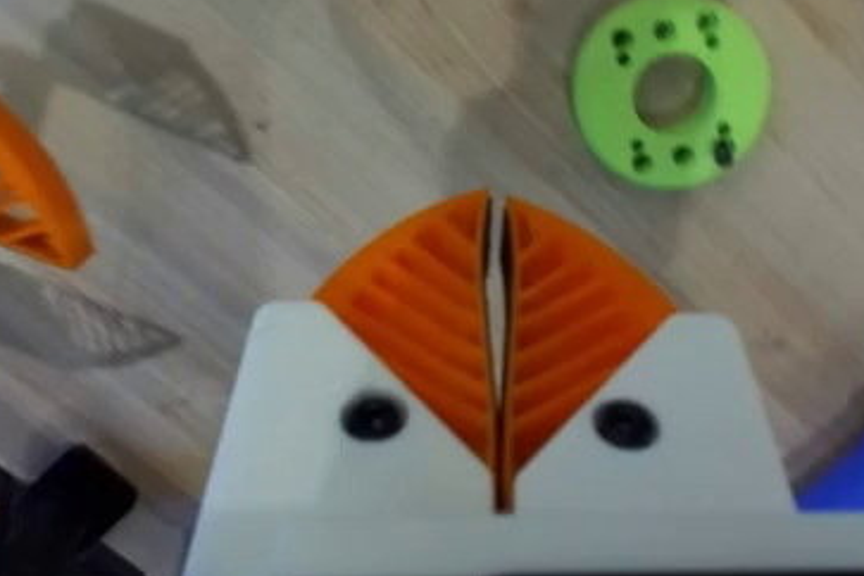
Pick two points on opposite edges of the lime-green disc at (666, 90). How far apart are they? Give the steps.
Physical span ≈ 8.9 cm
Edge pixels: (572, 90), (767, 90)
Apparent span = 767 - 572 = 195 px
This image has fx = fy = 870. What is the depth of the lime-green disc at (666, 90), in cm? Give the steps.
Depth = focal length × physical span / apparent span = 870 × 8.9 / 195 = 39.7 cm
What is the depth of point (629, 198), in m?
0.430
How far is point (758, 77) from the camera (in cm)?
39.4
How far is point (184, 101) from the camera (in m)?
0.420
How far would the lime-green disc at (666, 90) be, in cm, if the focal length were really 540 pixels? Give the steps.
Depth = focal length × physical span / apparent span = 540 × 8.9 / 195 = 24.6 cm
